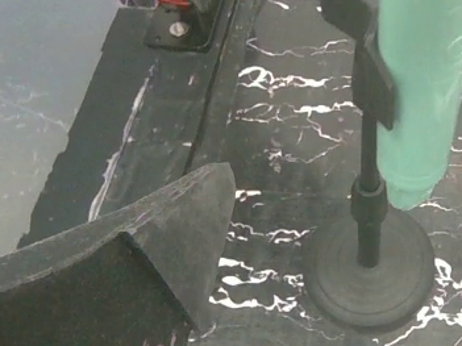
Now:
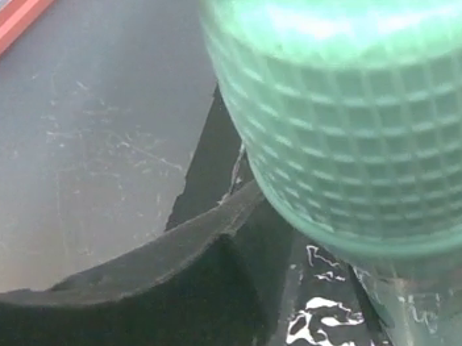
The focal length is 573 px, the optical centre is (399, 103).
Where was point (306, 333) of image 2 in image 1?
hidden
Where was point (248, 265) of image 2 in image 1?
on the gripper
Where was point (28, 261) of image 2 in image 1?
out of view
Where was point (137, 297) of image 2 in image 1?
on the gripper
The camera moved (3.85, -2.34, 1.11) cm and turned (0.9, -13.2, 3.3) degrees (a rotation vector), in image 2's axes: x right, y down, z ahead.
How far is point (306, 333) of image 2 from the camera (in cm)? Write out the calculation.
Match in image 1: hidden, so can't triangulate
Depth ≈ 47.1 cm
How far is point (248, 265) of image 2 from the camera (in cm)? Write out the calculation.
Match in image 1: it moves with the camera, so can't triangulate
Depth ≈ 10.1 cm
